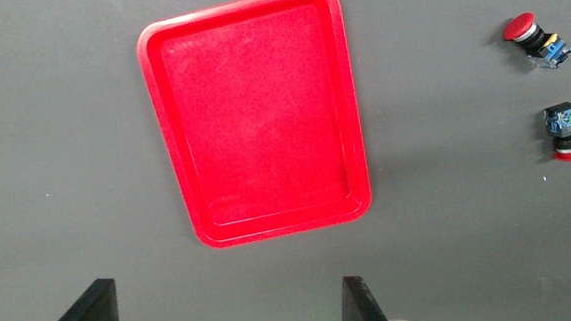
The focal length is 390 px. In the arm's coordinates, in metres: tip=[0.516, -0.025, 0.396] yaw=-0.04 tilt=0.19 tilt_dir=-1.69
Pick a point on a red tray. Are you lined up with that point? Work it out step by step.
Red tray: at (258, 113)
Going straight down, the gripper lands at: (251, 122)
Error right in the picture: about 0.010 m
Error up in the picture: about 0.012 m
Picture right, in the arm's axes = (cos(yaw), sin(yaw)) = (cos(-0.04), sin(-0.04)) = (0.999, -0.040)
Picture up, in the arm's axes = (-sin(yaw), cos(yaw)) = (0.040, 0.999)
Move = error right * picture right + error up * picture up = 0.010 * (0.999, -0.040) + 0.012 * (0.040, 0.999) = (0.010, 0.012) m
Target = tip + move = (0.516, -0.025) + (0.010, 0.012) = (0.526, -0.013) m
Length of the move = sqrt(0.010^2 + 0.012^2) = 0.016 m
Lined up (within 0.02 m)? 0.016 < 0.02, so yes
